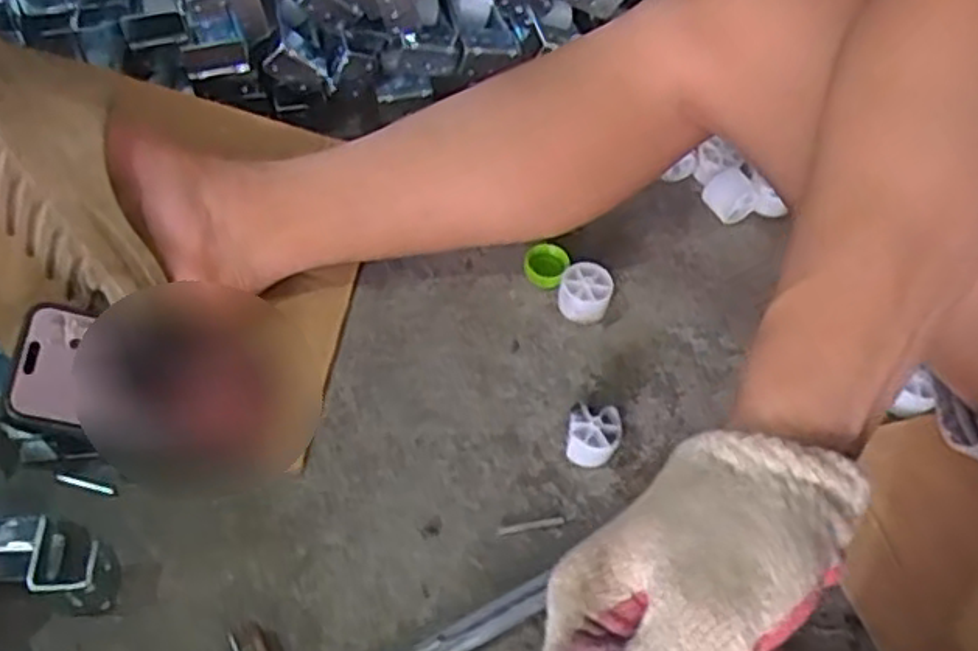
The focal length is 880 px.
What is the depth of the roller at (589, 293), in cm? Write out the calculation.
Endpoints: (585, 261), (585, 325)
Real span: about 4.4 cm
Span in pixels = 325 - 261 = 64 px
Depth = focal length * real span / span in pixels = 880 * 4.4 / 64 = 60.5 cm
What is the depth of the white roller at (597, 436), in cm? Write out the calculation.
Endpoints: (589, 405), (589, 469)
Real span: about 3.9 cm
Span in pixels = 469 - 405 = 64 px
Depth = focal length * real span / span in pixels = 880 * 3.9 / 64 = 53.6 cm
